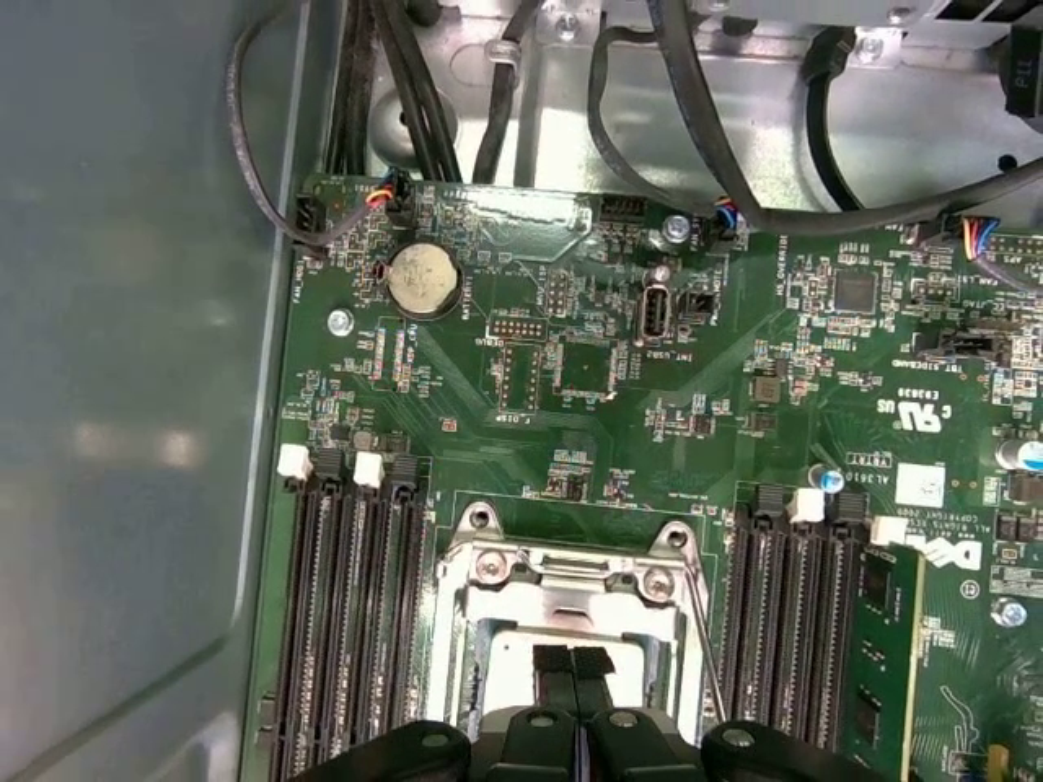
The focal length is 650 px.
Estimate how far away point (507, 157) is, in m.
0.203
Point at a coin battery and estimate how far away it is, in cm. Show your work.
Pixel: (422, 277)
Edges: (406, 243), (443, 316)
Size in pixels = √((443 - 406)² + (316 - 243)²) = 82 px
Physical size ≈ 2.3 cm
Depth = focal length × physical size / size in pixels = 650 × 2.3 / 82 = 18.2 cm
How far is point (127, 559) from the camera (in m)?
0.131
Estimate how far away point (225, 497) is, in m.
0.170
